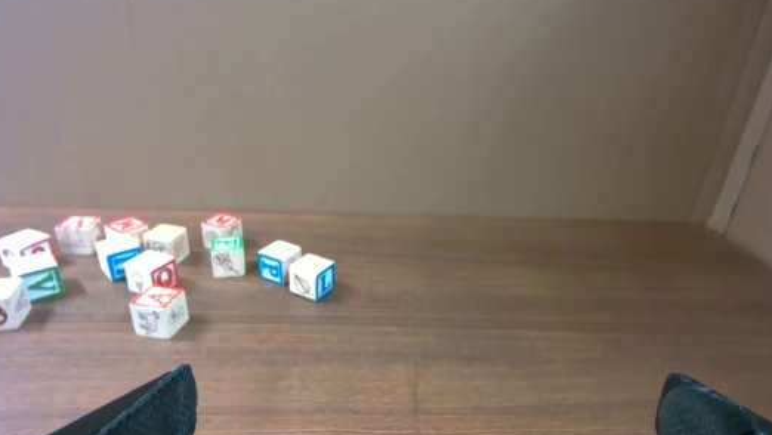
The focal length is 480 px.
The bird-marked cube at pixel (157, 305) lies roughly 35.4 centimeters from the fingertips.
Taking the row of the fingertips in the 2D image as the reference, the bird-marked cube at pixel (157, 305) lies above it.
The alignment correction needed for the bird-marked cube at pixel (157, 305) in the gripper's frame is 21.4 centimeters left and 14.6 centimeters down.
